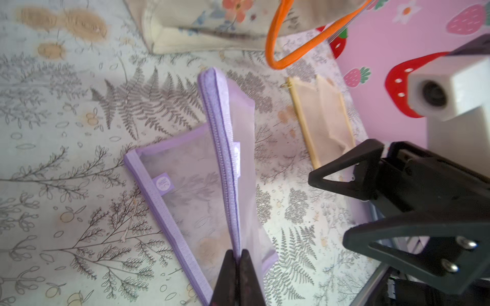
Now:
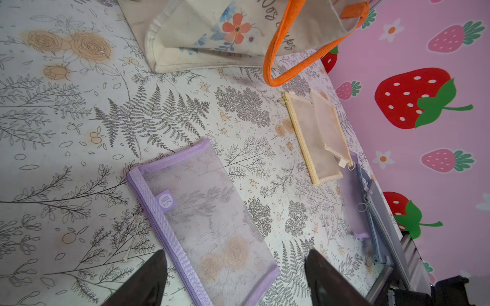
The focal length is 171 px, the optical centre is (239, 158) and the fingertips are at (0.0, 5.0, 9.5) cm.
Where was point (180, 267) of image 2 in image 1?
[177, 249]
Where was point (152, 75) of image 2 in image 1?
[150, 57]
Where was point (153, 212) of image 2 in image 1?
[150, 194]
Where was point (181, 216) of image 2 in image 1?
[179, 200]
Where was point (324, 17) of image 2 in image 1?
out of view
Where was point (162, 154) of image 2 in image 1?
[160, 138]
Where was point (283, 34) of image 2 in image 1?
[286, 8]
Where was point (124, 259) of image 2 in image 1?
[122, 239]
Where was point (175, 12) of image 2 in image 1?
out of view
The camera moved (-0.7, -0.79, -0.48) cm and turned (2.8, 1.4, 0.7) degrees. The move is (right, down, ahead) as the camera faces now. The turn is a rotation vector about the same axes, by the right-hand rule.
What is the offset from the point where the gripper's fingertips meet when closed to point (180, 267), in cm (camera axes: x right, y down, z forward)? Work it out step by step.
Match in image 1: (177, 249)
Lens distortion: small
Corrected for the turn = (177, 249) rotated by (-2.8, -1.4, -0.7) degrees = (172, 262)
Shift in x = 172 − 180 = -8 px, too small to triangulate
Depth by eye ≈ 18.9 cm
Right of the camera ≈ -6.5 cm
Down from the camera ≈ 11.2 cm
From the fingertips = (right, down, depth) − fingertips = (-6.5, 11.2, 18.9) − (0.0, 5.0, 9.5) = (-6.5, 6.2, 9.4) cm
Would the fingertips close on that exact spot? no
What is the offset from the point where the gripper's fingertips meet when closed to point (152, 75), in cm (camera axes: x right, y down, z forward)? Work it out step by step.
Match in image 1: (150, 57)
Lens distortion: small
Corrected for the turn = (150, 57) rotated by (-2.8, -1.4, -0.7) degrees = (146, 68)
Shift in y = 68 − 75 = -7 px, too small to triangulate
Depth by eye ≈ 25.7 cm
Right of the camera ≈ -13.1 cm
Down from the camera ≈ -11.7 cm
From the fingertips = (right, down, depth) − fingertips = (-13.1, -11.7, 25.7) − (0.0, 5.0, 9.5) = (-13.1, -16.7, 16.2) cm
Would the fingertips close on that exact spot? no
